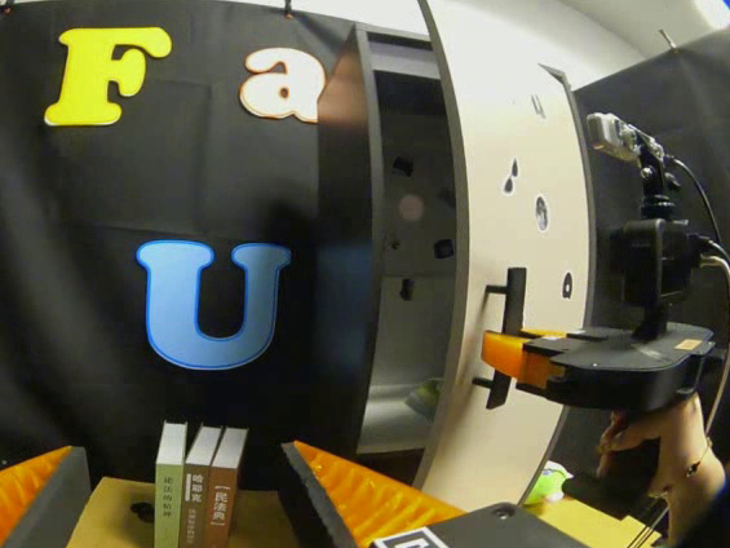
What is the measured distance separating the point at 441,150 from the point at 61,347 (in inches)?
37.53

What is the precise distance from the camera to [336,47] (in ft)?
3.29

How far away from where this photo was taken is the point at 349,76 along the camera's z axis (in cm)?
57.0

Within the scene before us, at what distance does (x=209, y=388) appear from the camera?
2.807 ft

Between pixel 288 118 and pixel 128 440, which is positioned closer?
pixel 128 440

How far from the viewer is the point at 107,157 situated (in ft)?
2.35

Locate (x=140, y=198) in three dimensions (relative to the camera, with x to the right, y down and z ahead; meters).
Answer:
(-0.464, -0.185, 0.760)

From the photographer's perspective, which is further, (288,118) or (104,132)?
(288,118)

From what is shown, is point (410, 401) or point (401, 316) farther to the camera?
point (401, 316)

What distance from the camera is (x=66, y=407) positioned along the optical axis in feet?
2.26

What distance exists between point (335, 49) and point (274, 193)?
519 millimetres

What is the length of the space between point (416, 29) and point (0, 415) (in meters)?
1.71

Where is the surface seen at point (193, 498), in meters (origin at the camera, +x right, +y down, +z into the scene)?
(-0.213, 0.387, 0.498)

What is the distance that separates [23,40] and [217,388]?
1.09 meters

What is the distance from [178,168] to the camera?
803 millimetres

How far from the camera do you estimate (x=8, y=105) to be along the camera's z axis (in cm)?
57.8

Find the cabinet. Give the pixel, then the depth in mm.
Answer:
(348, 237), 618 mm

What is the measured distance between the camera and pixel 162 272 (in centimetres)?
79.2
